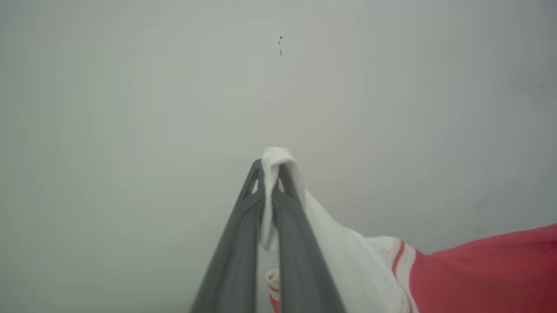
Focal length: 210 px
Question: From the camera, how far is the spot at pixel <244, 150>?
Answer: 45 cm

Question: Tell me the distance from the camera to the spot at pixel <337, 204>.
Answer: 51 cm

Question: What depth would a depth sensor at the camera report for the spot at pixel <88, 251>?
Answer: 45 cm

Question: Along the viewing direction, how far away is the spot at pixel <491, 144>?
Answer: 56 cm

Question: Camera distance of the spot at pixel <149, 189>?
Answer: 44 cm

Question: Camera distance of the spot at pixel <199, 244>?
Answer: 48 cm

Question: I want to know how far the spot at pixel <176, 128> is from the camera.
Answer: 42 cm

